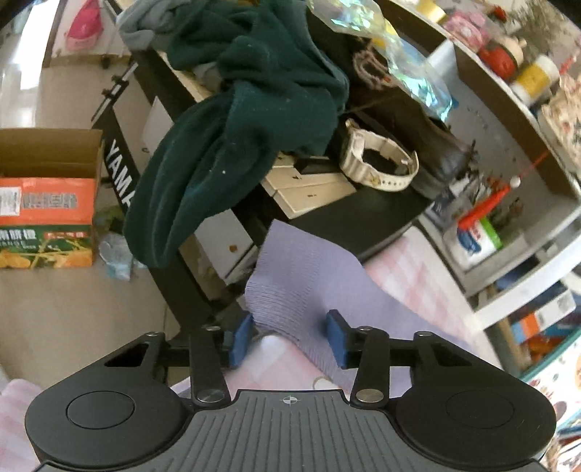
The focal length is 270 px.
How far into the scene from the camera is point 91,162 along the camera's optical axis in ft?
2.06

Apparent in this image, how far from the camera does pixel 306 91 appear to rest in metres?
0.17

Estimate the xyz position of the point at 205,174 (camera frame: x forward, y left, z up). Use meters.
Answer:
(0.171, 0.057, 0.051)

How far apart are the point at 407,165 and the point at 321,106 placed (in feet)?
0.45

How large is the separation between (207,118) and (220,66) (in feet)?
0.19

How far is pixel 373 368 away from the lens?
72 mm

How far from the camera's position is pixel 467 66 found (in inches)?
14.24

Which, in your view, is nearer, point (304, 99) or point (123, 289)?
point (304, 99)

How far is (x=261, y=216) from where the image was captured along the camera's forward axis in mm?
201

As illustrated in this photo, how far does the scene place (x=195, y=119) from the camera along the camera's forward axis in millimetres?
173

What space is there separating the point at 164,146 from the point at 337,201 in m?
0.15

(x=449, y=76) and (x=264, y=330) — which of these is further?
(x=449, y=76)

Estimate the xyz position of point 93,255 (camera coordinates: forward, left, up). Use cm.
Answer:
(69.7, 62.9, -1.3)

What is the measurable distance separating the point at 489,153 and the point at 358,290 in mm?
607

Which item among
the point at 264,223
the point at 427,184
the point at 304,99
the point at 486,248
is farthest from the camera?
the point at 486,248

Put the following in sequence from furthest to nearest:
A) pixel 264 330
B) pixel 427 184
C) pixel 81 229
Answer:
1. pixel 81 229
2. pixel 427 184
3. pixel 264 330

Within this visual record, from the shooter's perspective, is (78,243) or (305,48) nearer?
(305,48)

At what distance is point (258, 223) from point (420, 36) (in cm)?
64.4

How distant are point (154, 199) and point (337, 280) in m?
0.15

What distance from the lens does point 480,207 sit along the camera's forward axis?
0.36 m

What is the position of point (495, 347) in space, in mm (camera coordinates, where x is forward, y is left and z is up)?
(403, -406, -193)

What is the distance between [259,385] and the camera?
0.12 m

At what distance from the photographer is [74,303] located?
0.63m
